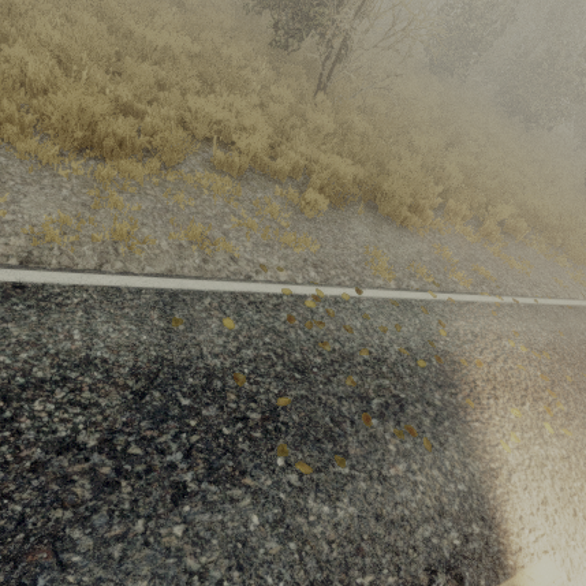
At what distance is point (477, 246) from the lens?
9750 millimetres

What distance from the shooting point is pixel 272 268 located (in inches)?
226

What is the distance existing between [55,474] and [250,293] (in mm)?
2754

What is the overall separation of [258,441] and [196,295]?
5.72 feet

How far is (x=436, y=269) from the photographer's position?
26.2ft

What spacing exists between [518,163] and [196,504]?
59.6 feet

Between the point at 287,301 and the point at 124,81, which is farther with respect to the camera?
the point at 124,81

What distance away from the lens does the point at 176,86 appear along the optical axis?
844 cm

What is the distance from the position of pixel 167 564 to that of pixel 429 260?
22.5 ft

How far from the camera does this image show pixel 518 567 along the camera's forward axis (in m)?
3.65

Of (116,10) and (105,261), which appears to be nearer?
(105,261)

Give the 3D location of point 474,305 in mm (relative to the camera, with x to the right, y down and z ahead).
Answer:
(3008, 235, 7232)

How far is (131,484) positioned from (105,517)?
26 centimetres

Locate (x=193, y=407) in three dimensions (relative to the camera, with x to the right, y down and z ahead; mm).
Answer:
(-809, 946, 3489)

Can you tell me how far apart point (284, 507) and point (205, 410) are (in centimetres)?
99

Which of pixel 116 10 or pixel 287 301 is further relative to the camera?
pixel 116 10

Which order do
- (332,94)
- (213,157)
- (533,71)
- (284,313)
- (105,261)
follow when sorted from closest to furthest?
(105,261) → (284,313) → (213,157) → (332,94) → (533,71)

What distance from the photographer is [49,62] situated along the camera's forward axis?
6.45 m

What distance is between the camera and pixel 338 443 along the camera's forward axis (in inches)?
151

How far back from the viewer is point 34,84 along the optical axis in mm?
6043

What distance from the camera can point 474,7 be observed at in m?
23.1

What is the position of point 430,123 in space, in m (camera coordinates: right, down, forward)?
(4.72, -5.70, 15.49)

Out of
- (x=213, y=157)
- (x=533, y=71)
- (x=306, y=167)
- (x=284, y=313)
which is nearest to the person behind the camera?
(x=284, y=313)
